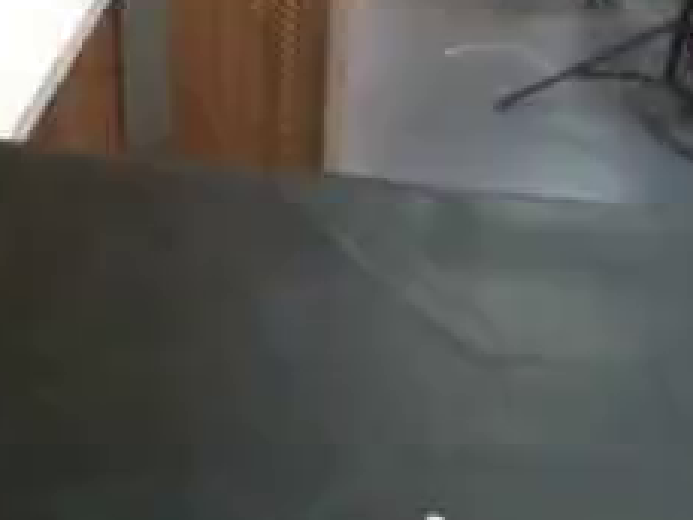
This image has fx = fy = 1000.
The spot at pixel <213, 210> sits 13.5 inches from the camera.
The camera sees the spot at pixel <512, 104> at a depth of 97.4 inches.
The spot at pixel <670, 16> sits 120.5 inches from the camera.
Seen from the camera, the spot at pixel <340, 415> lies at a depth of 10.5 inches.
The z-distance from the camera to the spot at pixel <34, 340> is 11.1 inches.
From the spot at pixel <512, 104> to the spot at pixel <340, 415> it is 90.0 inches.
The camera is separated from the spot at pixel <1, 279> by 11.9 inches.
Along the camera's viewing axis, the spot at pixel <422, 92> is 98.7 inches out.
